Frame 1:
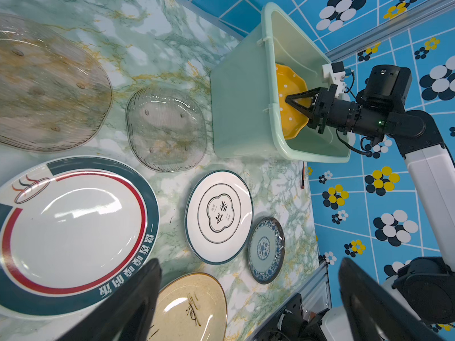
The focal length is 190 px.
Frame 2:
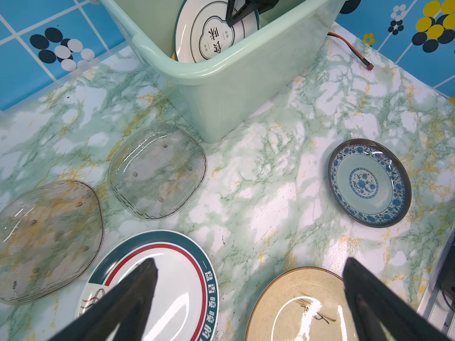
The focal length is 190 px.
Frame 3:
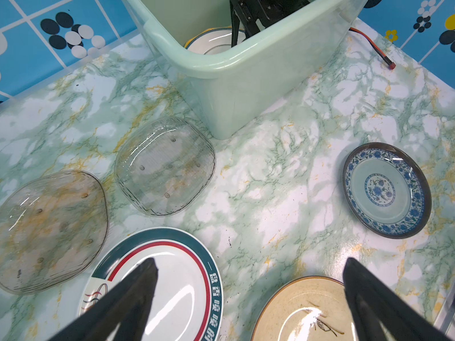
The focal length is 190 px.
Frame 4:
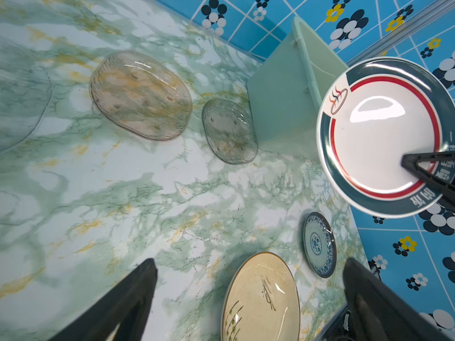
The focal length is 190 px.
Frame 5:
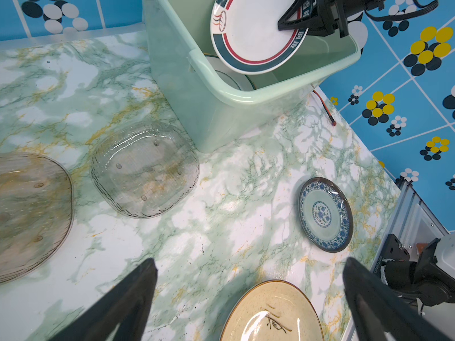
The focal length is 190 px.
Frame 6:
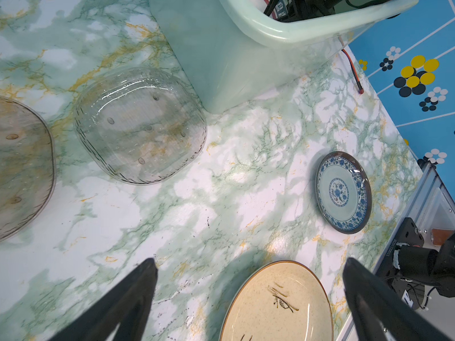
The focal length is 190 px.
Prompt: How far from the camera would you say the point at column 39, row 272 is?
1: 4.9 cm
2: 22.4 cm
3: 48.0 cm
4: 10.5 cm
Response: 2

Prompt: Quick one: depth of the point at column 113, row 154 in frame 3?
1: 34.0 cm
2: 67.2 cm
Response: 1

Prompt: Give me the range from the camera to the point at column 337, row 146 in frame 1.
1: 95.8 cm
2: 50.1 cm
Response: 2

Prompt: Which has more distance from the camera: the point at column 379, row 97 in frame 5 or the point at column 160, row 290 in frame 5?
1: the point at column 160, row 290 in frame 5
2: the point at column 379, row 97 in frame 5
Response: 2

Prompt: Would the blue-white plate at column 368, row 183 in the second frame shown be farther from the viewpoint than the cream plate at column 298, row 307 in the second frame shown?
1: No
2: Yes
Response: 2

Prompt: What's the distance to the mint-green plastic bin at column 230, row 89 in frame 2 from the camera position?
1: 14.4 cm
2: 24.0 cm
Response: 2

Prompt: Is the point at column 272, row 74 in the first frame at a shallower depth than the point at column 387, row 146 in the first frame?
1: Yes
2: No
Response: 1

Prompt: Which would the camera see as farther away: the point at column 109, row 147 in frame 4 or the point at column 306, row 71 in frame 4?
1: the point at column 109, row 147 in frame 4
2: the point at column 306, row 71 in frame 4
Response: 2

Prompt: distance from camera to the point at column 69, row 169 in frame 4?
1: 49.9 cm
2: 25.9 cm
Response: 2

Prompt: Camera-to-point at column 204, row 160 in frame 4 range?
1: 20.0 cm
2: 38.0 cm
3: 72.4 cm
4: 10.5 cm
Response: 2

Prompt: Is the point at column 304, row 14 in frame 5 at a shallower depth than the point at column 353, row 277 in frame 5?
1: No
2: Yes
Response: 1

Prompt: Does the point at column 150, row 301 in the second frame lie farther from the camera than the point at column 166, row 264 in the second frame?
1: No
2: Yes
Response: 1

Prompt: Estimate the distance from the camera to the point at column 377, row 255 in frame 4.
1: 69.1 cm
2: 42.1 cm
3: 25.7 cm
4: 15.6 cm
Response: 1

